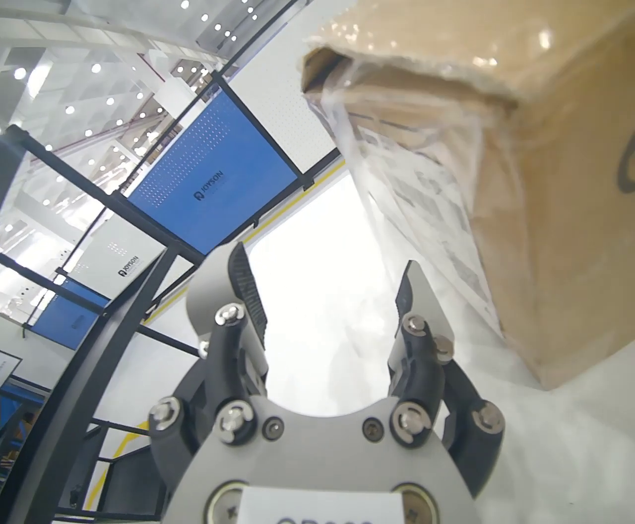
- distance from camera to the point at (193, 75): 402.3 cm.
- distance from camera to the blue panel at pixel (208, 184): 229.3 cm.
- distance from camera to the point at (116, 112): 406.4 cm.
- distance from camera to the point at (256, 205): 253.1 cm.
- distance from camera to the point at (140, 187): 219.1 cm.
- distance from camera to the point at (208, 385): 6.8 cm.
